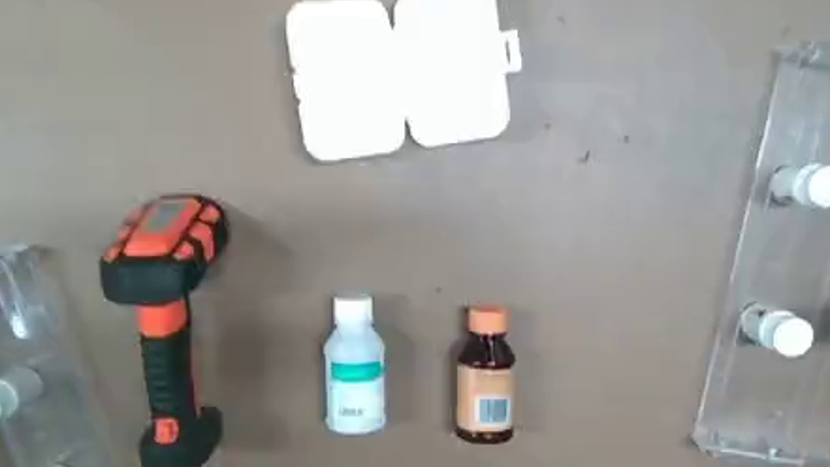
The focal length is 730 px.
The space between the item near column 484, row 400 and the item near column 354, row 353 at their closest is 5cm.
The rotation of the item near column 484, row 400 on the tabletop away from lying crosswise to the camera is 88 degrees.
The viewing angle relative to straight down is 6 degrees.
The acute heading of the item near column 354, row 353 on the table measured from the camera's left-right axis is 89 degrees.
